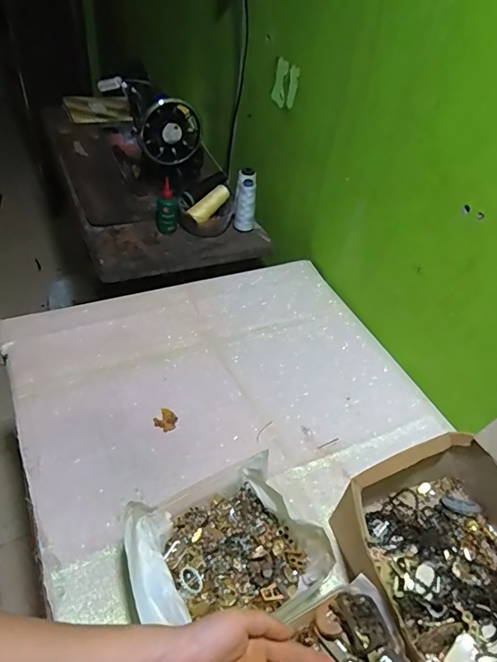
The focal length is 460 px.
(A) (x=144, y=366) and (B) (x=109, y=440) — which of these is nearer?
(B) (x=109, y=440)

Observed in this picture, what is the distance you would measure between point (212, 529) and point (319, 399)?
0.920 ft

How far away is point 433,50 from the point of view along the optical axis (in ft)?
1.97

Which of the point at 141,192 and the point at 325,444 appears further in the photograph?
the point at 141,192

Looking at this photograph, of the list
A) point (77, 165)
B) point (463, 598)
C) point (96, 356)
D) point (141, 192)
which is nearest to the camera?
point (463, 598)

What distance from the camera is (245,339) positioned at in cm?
80.3

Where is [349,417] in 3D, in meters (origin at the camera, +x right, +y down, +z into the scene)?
(0.155, 0.133, 0.706)

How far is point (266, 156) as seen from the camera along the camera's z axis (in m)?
1.04

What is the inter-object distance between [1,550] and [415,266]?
120.0 cm

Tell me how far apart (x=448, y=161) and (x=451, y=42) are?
0.14m

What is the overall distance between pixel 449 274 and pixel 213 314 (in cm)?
39.3

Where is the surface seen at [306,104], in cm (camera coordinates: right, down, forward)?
(11.3, -44.2, 91.0)

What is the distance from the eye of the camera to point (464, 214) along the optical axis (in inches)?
24.31

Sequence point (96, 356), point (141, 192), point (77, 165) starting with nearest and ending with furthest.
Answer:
point (96, 356) < point (141, 192) < point (77, 165)

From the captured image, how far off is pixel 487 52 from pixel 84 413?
0.69 meters

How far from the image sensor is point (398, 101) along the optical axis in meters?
0.67

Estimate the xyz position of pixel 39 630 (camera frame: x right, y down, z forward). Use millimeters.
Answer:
(-152, 218, 329)

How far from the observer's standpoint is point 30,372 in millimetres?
696

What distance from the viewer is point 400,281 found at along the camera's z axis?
2.498 feet

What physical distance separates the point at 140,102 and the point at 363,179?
0.63 m

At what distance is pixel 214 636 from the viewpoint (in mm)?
348

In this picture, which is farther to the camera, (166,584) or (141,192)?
(141,192)

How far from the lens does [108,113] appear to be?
1.35 meters
